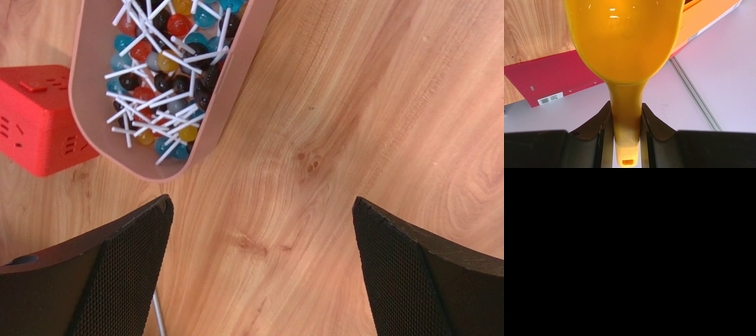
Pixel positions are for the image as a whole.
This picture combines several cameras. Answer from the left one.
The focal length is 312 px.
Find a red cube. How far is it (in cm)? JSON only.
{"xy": [31, 120], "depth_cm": 21.1}
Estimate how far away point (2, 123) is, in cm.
22.1
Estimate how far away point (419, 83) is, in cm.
17.7
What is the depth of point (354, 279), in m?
0.236
